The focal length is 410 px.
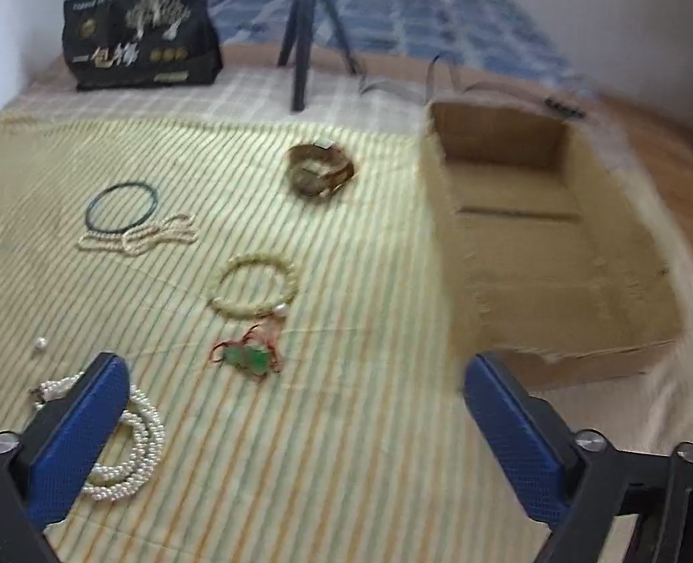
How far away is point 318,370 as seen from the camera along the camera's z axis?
24.9 cm

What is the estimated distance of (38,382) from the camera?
21.7 cm

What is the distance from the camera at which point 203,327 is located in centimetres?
25.9

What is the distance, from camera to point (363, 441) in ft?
0.738

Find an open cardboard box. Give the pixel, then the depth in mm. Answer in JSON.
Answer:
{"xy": [539, 248], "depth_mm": 321}

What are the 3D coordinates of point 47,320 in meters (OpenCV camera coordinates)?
(-0.220, 0.035, 0.246)

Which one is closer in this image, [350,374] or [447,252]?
[350,374]

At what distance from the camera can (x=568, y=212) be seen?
35.0 centimetres

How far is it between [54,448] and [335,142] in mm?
376

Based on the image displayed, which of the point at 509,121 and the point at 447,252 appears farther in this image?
the point at 509,121

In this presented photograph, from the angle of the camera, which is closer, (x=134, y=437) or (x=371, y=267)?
(x=134, y=437)

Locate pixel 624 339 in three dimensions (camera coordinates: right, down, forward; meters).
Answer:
(0.218, 0.051, 0.264)

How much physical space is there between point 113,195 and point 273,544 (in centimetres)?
32.0

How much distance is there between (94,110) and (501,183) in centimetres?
49.9

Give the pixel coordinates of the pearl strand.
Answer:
(138, 452)

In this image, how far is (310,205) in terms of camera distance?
34.3 centimetres

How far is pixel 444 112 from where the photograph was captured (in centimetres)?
35.6

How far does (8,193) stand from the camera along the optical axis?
317mm

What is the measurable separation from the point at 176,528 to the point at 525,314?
10.40 inches
